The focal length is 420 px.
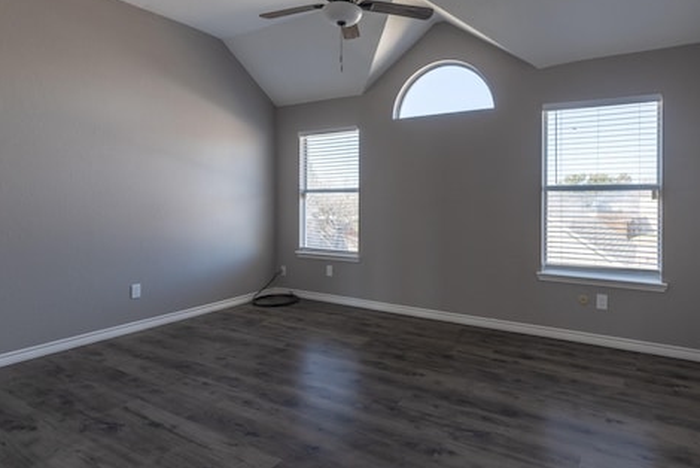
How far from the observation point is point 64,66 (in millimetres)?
3654

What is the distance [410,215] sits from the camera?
4586 millimetres

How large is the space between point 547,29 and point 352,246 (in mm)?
3095

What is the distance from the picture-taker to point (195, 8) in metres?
4.04

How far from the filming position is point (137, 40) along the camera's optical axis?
161 inches

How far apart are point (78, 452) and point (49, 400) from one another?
0.79 m

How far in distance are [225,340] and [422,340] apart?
1.79m

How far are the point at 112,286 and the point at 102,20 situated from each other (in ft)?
8.01

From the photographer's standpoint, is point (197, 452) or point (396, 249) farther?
point (396, 249)

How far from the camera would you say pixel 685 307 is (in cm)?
323

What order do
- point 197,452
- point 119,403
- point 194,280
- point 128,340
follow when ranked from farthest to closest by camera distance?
point 194,280, point 128,340, point 119,403, point 197,452

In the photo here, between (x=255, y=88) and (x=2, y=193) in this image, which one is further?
(x=255, y=88)

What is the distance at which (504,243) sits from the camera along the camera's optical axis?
4000 millimetres

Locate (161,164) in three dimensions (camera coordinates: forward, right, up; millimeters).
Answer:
(4404, -1910, 726)

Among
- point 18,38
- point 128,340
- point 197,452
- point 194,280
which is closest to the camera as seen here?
point 197,452

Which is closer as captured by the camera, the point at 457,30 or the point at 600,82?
the point at 600,82

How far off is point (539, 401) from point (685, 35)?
9.75 feet

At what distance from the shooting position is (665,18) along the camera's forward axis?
2.91 m

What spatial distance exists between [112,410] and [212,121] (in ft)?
10.3

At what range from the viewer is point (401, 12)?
2710 mm

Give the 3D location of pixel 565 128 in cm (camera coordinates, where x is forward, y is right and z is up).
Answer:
(367, 199, 97)

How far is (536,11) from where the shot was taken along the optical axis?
318 centimetres

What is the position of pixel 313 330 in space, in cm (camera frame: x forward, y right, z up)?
(424, -34, -93)
